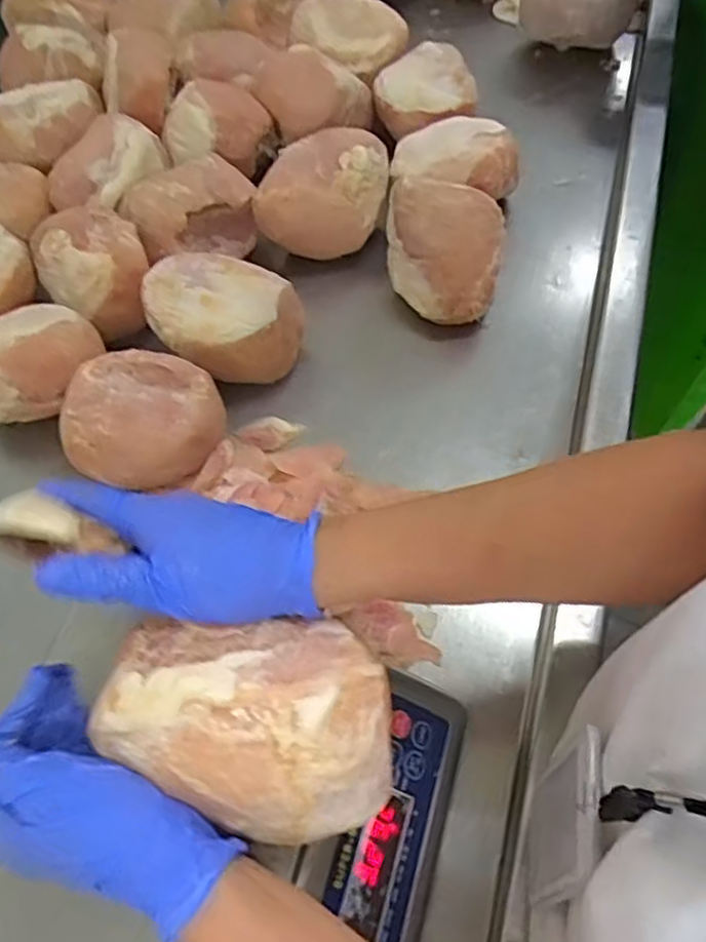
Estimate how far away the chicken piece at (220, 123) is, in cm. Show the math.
Edges: (162, 137), (277, 137)
Physical size ≈ 13.0 cm
Size in the image = 277 − 162 = 115 px
Focal length ≈ 710 px
Depth = focal length × physical size ÷ size in the image = 710 × 13.0 ÷ 115 = 80.3 cm
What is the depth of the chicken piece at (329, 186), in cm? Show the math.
Edges: (255, 195), (386, 195)
Physical size ≈ 13.9 cm
Size in the image = 386 − 255 = 131 px
Depth = focal length × physical size ÷ size in the image = 710 × 13.9 ÷ 131 = 75.3 cm
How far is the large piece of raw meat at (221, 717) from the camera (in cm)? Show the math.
Edges: (87, 731), (390, 731)
Physical size ≈ 15.0 cm
Size in the image = 390 − 87 = 303 px
Depth = focal length × physical size ÷ size in the image = 710 × 15.0 ÷ 303 = 35.1 cm
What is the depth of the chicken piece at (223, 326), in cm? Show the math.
Edges: (145, 318), (304, 318)
Physical size ≈ 15.0 cm
Size in the image = 304 − 145 = 159 px
Depth = focal length × physical size ÷ size in the image = 710 × 15.0 ÷ 159 = 67.0 cm
